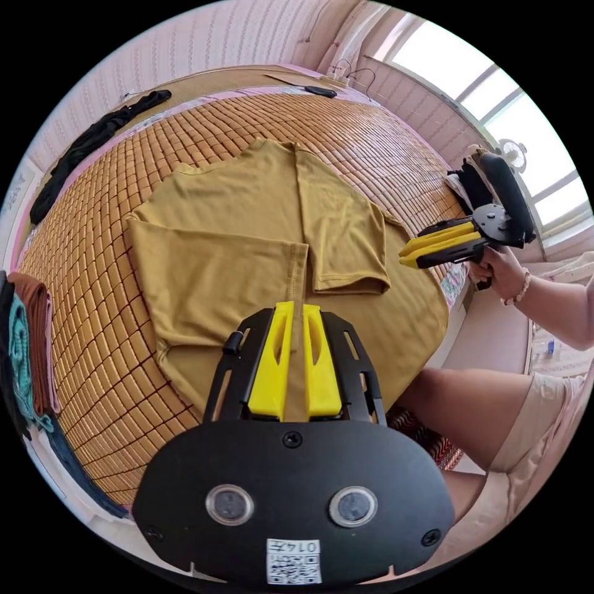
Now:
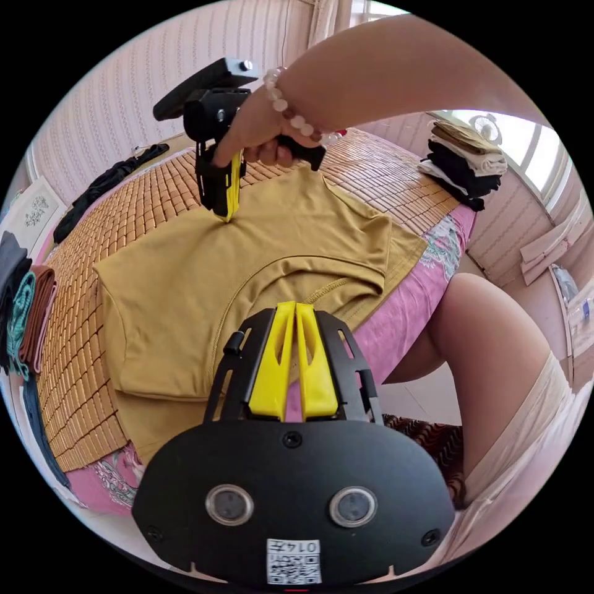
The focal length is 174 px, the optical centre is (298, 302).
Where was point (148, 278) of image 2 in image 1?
[230, 318]
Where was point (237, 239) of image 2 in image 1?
[326, 278]
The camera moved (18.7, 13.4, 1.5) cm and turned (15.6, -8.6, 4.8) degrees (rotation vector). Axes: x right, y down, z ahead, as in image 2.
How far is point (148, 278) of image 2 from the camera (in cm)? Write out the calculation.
Same point in image 1: (230, 318)
Lens distortion: too large to triangulate
Depth by eye ≈ 21.7 cm
